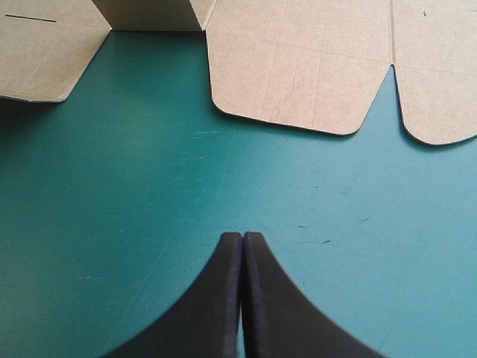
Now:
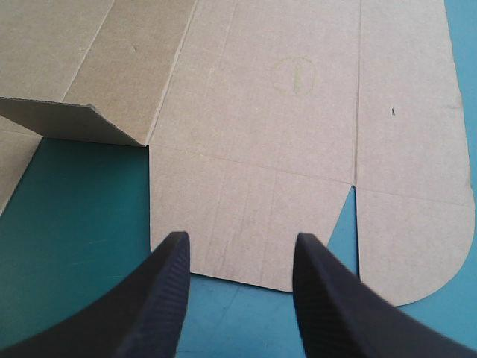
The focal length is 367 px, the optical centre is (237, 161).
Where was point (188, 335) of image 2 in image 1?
[249, 161]
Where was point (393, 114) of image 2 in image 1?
[425, 15]
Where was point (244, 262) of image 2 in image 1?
[296, 113]
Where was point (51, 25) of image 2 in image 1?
out of view
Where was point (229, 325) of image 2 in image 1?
[285, 156]
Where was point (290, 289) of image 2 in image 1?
[340, 132]
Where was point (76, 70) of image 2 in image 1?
out of view
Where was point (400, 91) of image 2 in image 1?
[430, 0]
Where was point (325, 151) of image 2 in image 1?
[365, 39]
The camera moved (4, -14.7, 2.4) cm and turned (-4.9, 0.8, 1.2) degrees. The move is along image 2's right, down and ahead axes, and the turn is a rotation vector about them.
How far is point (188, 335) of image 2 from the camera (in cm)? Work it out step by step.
Same point in image 1: (249, 161)
Lens distortion: small
Corrected for the turn = (249, 161) rotated by (4.9, -0.8, -1.2) degrees = (244, 129)
Disparity in y = 129 - 335 = -206 px
Pixels from centre = 129 - 161 = -32 px
Depth = (focal length × move down - pixels from centre × move ahead) / disparity = (367 × (-14.7) - (-32) × 2.4) / (-206) = (-5394.9 - (-76.8)) / (-206) = -5318.1 / (-206) = 25.8 cm
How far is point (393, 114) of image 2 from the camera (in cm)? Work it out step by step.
Same point in image 1: (425, 15)
Lens distortion: small
Corrected for the turn = (425, 15) rotated by (4.9, -0.8, -1.2) degrees = (422, -26)
Disparity in y = -26 - 114 = -140 px
Pixels from centre = -26 - 161 = -187 px
Depth = (focal length × move down - pixels from centre × move ahead) / disparity = (367 × (-14.7) - (-187) × 2.4) / (-140) = (-5394.9 - (-448.8)) / (-140) = -4946.1 / (-140) = 35.3 cm
